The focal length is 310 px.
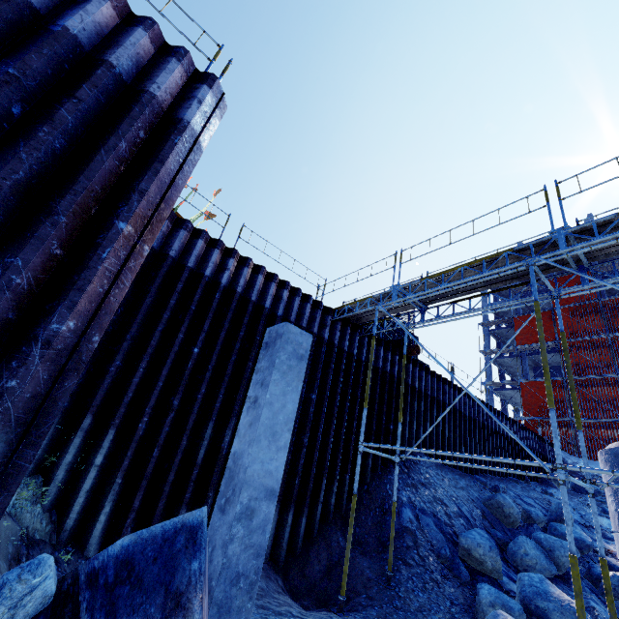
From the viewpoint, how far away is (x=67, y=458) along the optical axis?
5.80 metres

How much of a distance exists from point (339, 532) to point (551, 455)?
21.6 metres

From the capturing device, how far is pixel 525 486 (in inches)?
642

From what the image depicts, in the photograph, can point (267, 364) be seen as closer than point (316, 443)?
Yes

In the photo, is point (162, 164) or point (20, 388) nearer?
point (20, 388)

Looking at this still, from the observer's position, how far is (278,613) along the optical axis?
5609mm

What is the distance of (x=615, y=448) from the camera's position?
6180mm

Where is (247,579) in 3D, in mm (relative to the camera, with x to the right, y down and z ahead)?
(-782, 3388, 3879)

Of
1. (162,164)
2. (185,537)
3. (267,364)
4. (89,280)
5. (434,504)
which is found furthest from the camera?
(434,504)

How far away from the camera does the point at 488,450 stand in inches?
647

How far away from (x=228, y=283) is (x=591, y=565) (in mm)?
14245

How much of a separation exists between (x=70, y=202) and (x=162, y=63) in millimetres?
2778

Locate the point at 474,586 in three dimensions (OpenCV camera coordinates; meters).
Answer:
(4.11, 6.91, 7.72)

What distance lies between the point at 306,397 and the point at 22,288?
7897 mm

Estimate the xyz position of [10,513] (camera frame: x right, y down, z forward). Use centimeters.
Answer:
(-484, 329, 501)

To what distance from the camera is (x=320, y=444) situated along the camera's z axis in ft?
31.9

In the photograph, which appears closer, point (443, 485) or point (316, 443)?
point (316, 443)

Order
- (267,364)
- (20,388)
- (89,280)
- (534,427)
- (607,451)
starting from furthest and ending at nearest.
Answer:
1. (534,427)
2. (607,451)
3. (267,364)
4. (89,280)
5. (20,388)

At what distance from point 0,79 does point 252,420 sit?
487cm

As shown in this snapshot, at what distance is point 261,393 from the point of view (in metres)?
4.79

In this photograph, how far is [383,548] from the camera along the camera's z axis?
855cm

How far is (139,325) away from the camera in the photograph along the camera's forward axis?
7.14 meters

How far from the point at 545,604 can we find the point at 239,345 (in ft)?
28.7
